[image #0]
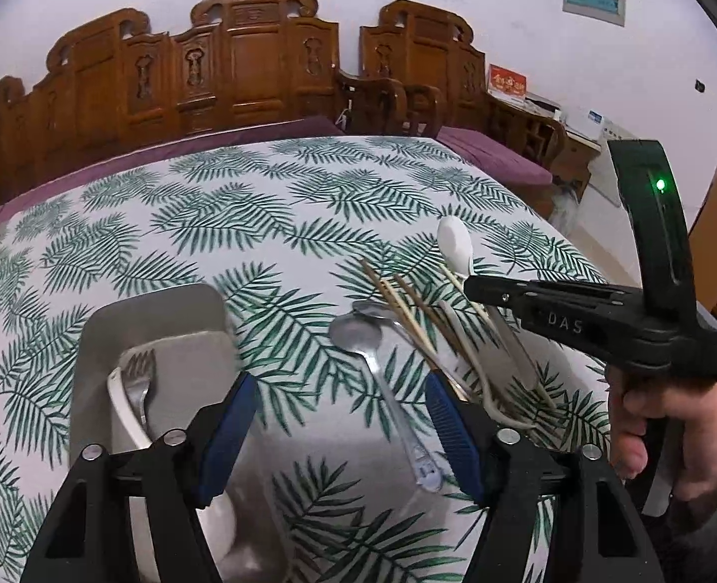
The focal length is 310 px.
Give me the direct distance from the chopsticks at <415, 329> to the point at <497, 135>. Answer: 58.4 in.
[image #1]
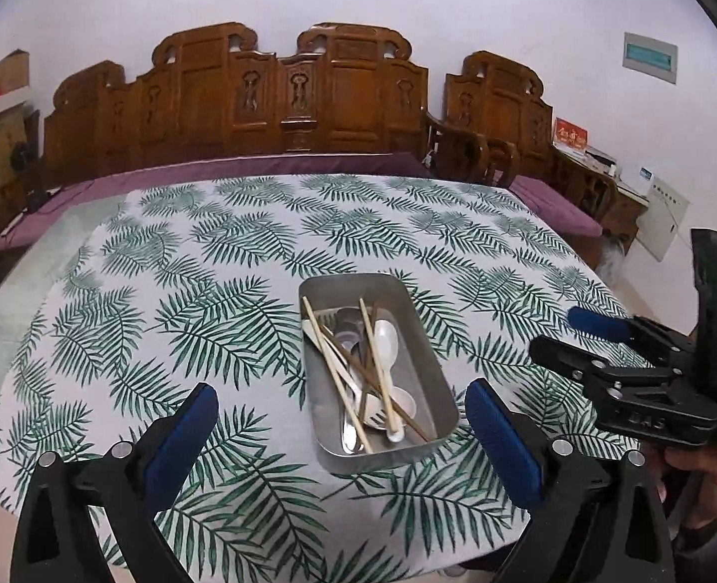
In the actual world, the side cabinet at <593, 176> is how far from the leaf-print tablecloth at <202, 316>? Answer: 66.1 in.
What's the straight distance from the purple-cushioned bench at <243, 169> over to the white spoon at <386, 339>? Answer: 40.2 in.
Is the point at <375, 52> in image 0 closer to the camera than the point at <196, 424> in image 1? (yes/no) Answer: No.
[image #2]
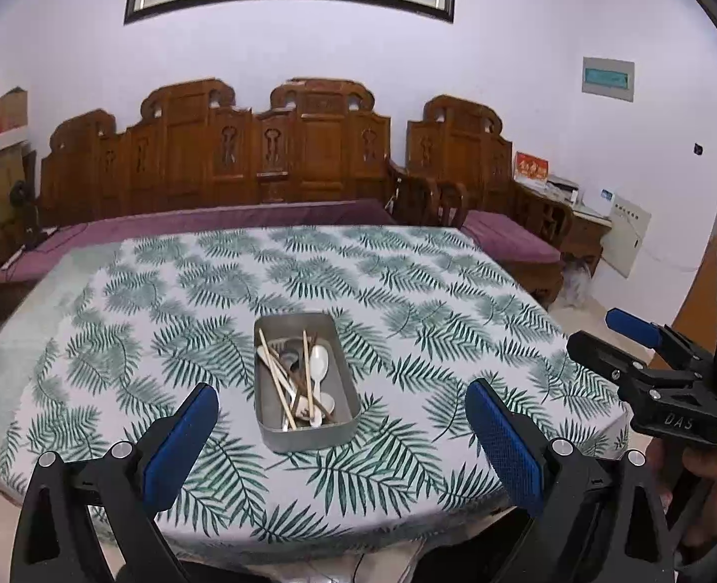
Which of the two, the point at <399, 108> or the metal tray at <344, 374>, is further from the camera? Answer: The point at <399, 108>.
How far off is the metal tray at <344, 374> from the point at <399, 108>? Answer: 59.6 in.
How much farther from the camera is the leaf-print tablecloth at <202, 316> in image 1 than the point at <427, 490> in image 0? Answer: 7.2 in.
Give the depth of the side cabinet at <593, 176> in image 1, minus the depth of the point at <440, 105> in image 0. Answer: 14.7 in.
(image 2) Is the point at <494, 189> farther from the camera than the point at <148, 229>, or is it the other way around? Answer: The point at <494, 189>.
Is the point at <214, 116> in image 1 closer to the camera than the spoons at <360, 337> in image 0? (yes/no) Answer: No.
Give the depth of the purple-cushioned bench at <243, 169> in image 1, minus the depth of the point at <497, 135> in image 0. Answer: -9.3 in.
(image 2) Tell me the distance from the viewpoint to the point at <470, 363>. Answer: 19.2 in.
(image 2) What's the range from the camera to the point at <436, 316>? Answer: 23.2 in.
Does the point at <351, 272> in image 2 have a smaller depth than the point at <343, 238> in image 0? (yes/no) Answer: No.
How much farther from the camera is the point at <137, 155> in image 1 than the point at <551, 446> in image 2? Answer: 40.4 in.
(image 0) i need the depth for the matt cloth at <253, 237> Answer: 13.4 in.
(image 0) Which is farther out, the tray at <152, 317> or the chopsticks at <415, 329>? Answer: The chopsticks.
